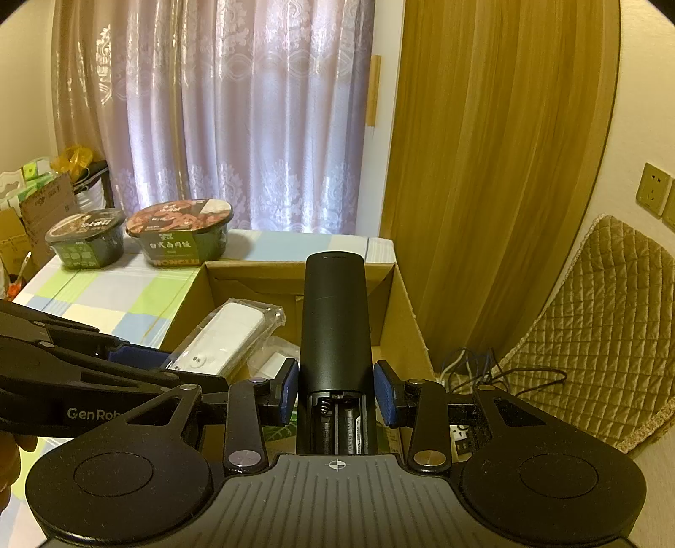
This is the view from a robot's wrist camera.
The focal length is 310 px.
please estimate depth for pixel x=412, y=535
Round it. Say it as you would aloud. four centimetres
How far away from the viewer does pixel x=330, y=404 sit? Round it. Say it as you would aloud. thirteen centimetres
So how far away from us is pixel x=199, y=336 in this picture? Round it. Say it as you would aloud. twenty centimetres
I need to know if pixel x=264, y=340 is closer than 10 centimetres to the camera. no
Depth to pixel x=189, y=381, please. Round it. Say it as you would aloud. fourteen centimetres
Pixel x=171, y=55 — depth? Round it. Say it as you would aloud. ninety-seven centimetres
How far is pixel x=199, y=336 to pixel x=264, y=340? Round it. Say it as you would aloud. four centimetres
Report the depth value at pixel x=596, y=355. Round it. Say it as you would aloud. forty-five centimetres
